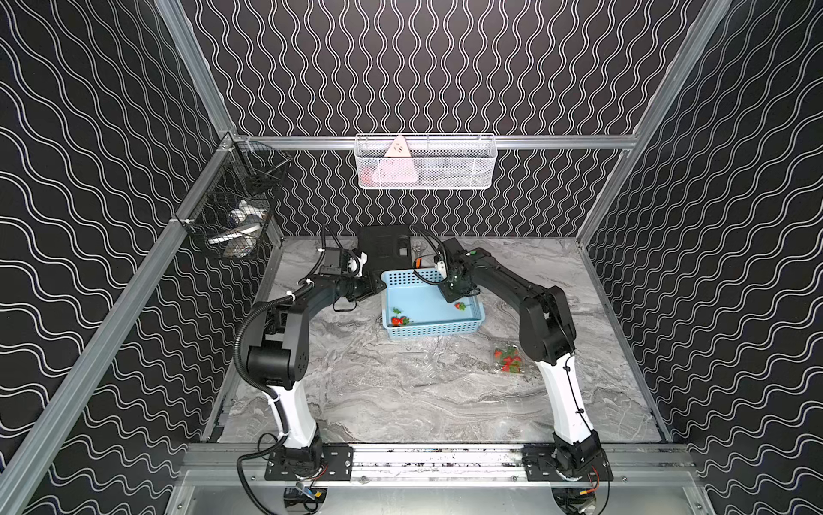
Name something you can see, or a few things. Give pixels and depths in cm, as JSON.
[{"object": "black wire mesh basket", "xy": [230, 217], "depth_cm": 85.1}, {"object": "white items in mesh basket", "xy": [244, 222], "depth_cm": 86.6}]
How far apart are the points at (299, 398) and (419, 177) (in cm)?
63.6
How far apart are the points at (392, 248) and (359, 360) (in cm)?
39.8
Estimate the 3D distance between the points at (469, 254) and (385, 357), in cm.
39.2
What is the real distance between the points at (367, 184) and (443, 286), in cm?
36.9
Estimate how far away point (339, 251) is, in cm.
80.4
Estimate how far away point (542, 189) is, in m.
1.103
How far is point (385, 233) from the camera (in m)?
1.138
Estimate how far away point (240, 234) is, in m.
0.737
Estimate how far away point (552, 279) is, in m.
1.103
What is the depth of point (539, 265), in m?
1.153
